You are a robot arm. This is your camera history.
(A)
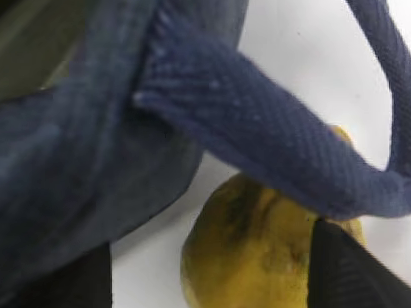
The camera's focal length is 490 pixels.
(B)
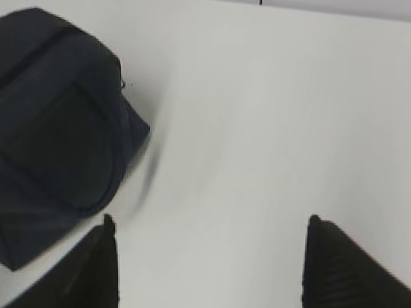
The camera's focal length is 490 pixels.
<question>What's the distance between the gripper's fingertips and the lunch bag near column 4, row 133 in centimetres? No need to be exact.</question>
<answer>Measured at the fingertips, my distance to the lunch bag near column 4, row 133 is 34 centimetres.</answer>
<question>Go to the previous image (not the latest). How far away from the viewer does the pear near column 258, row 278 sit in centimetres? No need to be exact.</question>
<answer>Seen from the camera, the pear near column 258, row 278 lies at a depth of 15 centimetres.</answer>
